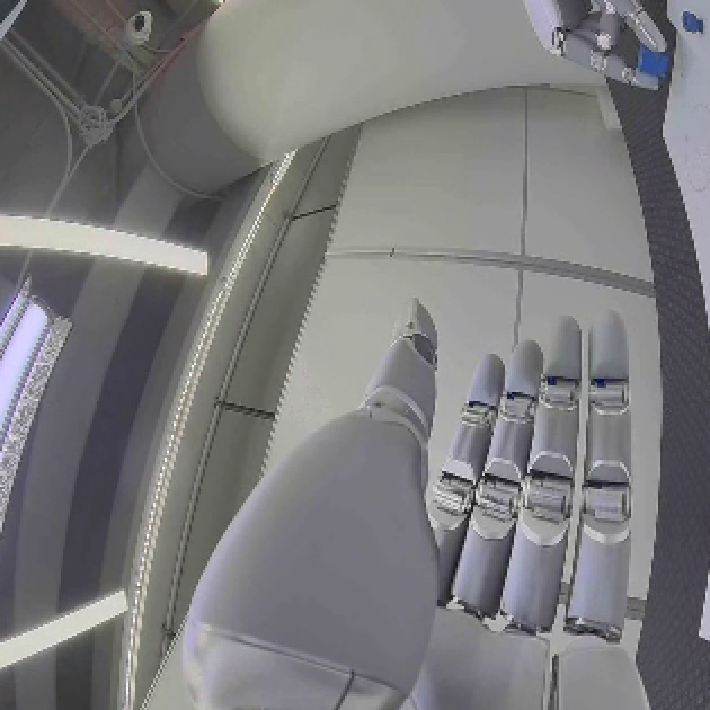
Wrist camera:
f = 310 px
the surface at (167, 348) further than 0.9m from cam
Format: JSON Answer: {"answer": true}
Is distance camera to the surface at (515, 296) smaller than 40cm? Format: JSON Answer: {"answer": false}
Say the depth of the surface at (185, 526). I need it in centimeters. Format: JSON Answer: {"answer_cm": 144.0}
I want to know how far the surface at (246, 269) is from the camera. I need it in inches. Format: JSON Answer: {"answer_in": 69.6}
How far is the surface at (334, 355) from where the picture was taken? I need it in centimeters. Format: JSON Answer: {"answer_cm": 109.3}
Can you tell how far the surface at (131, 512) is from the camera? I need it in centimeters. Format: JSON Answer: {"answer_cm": 116.4}
